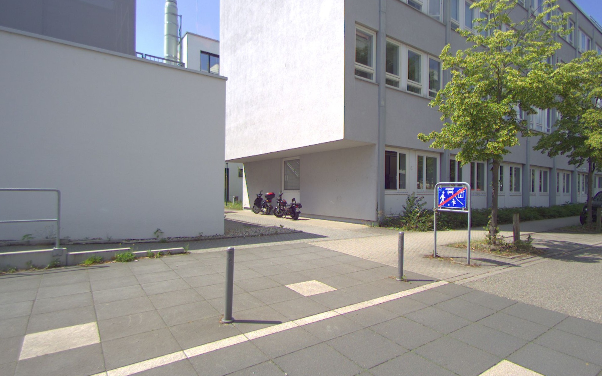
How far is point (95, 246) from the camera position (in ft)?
23.1

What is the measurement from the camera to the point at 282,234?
30.9 ft

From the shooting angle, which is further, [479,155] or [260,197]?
[260,197]

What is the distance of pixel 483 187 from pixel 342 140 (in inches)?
417

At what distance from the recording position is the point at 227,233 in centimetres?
932

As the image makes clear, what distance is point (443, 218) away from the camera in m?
12.6

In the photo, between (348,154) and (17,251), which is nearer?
(17,251)

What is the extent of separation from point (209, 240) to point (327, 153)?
801cm

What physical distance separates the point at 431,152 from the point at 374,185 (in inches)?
168

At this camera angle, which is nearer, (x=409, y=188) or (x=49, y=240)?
(x=49, y=240)

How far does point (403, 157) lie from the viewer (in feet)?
46.6

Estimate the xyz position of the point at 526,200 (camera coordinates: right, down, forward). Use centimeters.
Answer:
(1503, 77, 2161)

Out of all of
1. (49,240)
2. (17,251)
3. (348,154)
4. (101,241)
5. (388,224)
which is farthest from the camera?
(348,154)

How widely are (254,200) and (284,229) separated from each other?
889cm

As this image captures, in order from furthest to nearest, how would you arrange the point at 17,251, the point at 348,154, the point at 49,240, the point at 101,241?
1. the point at 348,154
2. the point at 101,241
3. the point at 49,240
4. the point at 17,251

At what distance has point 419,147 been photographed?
14.5 m

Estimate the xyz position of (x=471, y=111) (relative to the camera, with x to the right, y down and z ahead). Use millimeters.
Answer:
(4158, -1798, 7930)

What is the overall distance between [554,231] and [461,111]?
307 inches

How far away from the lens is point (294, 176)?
695 inches

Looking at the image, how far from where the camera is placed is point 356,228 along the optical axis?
1169 cm

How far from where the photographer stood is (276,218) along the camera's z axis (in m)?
15.6

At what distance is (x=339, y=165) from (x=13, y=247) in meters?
11.0

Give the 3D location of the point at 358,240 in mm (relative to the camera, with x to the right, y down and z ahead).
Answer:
(1548, 1348, 8737)
